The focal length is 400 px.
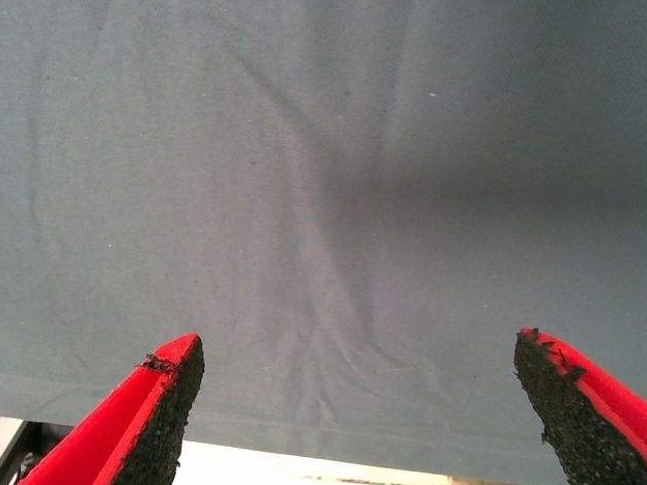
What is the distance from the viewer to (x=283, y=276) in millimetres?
207

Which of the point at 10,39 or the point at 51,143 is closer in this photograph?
the point at 10,39

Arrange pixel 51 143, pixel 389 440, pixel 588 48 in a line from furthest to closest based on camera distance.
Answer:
1. pixel 389 440
2. pixel 51 143
3. pixel 588 48

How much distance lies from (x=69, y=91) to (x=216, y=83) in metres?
0.06

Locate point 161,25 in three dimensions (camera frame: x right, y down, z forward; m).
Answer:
(-0.058, -0.078, 0.141)

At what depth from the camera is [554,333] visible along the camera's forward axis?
220 millimetres

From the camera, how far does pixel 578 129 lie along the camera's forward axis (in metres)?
0.15

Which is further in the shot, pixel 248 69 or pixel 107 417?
pixel 248 69

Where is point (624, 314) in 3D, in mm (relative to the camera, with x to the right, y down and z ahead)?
(160, 38, 208)

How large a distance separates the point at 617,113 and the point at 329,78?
0.11 m

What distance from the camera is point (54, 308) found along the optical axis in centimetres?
23.6

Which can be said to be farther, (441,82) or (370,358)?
(370,358)

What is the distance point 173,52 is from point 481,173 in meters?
0.13

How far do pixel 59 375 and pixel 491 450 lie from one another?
0.32m

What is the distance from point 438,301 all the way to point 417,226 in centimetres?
5.0

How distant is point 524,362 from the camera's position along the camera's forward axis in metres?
0.09

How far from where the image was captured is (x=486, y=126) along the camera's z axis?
0.504ft

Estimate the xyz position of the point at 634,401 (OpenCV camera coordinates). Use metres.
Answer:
(0.055, 0.028, 0.069)

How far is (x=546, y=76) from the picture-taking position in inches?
5.57

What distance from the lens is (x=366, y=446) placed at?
1.014 feet

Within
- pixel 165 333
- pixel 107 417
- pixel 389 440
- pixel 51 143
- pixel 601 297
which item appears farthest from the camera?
pixel 389 440

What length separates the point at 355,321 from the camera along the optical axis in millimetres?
225

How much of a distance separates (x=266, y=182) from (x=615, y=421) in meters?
0.14
